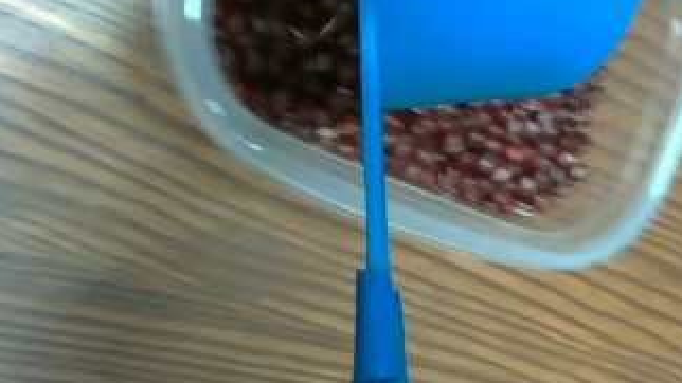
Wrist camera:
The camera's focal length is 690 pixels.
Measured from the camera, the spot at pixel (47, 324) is 22 cm away.
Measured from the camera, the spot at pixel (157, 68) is 22 cm away.
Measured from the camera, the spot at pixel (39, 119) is 21 cm away.
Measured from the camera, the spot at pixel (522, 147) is 22 cm away.
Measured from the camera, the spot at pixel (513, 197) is 22 cm away.
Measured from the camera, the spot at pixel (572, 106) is 23 cm away.
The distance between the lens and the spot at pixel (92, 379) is 23 cm.
